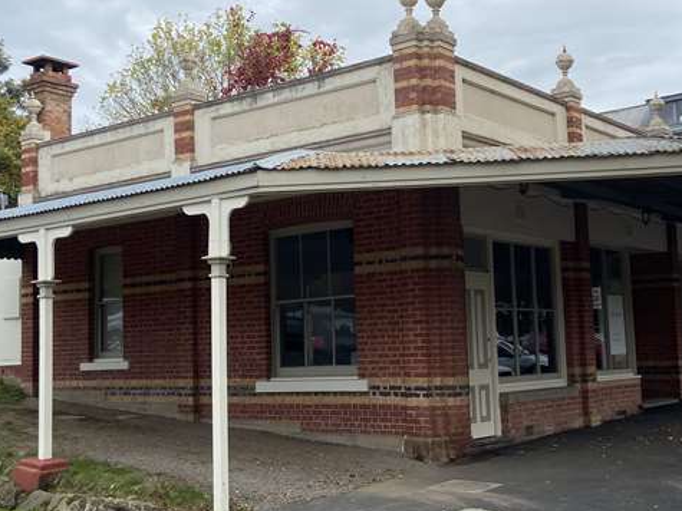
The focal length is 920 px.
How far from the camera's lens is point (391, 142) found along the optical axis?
11.1 meters

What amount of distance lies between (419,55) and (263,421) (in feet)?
16.5

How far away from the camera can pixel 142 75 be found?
33.8 m

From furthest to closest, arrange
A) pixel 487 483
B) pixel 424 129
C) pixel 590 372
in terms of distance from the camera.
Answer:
pixel 590 372 → pixel 424 129 → pixel 487 483

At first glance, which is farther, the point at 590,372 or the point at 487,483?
the point at 590,372

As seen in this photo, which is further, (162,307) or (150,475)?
(162,307)

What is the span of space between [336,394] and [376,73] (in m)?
3.97

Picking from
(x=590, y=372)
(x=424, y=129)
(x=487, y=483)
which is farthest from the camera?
(x=590, y=372)

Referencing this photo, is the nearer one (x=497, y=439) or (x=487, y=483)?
(x=487, y=483)

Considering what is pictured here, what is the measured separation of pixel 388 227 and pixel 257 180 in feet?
10.00

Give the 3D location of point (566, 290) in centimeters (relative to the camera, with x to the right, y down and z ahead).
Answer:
(317, 49, 1285)

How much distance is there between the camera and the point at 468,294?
1139 cm

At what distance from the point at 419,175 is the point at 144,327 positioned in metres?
6.68

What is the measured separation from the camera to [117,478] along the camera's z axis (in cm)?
927

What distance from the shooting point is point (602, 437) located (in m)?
11.8

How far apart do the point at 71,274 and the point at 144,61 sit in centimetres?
2044

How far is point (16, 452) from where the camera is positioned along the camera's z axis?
10791 mm

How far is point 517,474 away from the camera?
9.35 metres

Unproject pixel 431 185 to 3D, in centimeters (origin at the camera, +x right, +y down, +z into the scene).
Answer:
(82, -63, 834)

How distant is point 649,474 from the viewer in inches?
363

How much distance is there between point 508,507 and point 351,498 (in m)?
1.49

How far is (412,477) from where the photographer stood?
944cm

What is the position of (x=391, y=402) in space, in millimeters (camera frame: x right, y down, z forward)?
(585, 1708, 10644)
